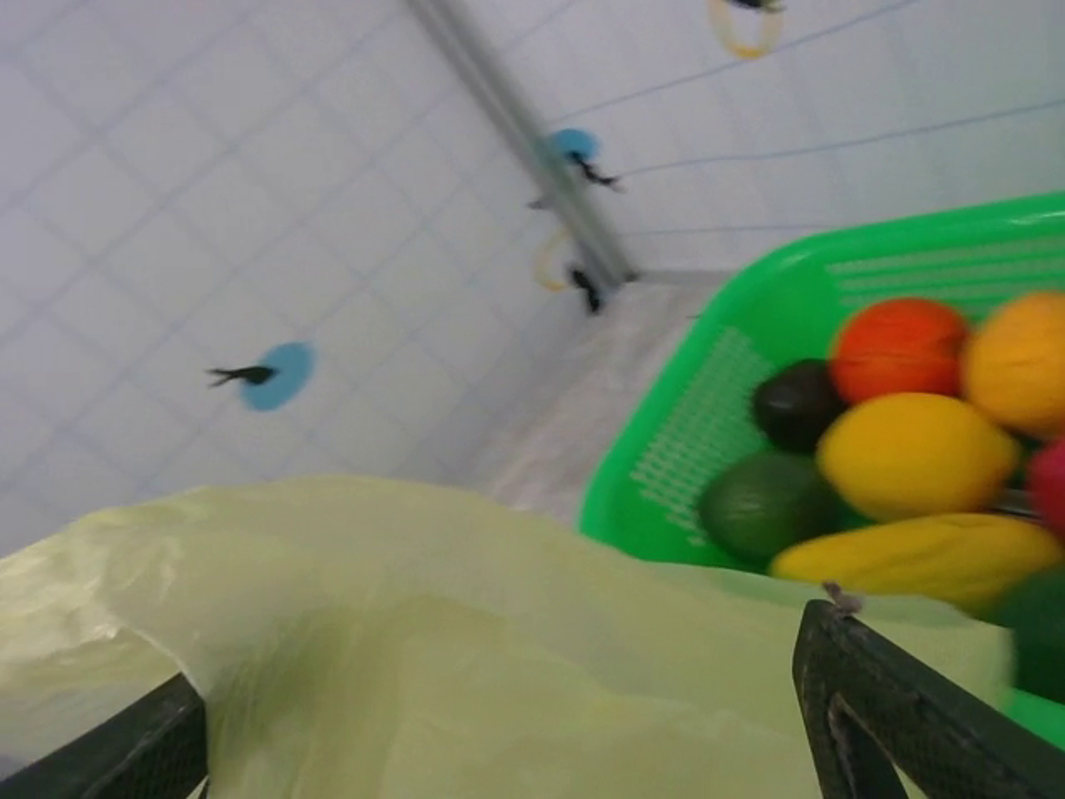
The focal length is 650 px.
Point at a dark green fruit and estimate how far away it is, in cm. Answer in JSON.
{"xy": [796, 403], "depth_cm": 39.5}
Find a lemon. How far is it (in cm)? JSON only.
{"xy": [904, 456], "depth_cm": 31.7}
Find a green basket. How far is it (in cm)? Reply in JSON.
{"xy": [970, 258], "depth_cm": 35.4}
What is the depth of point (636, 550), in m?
0.38
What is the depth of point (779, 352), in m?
0.45
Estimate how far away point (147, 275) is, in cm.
59.0
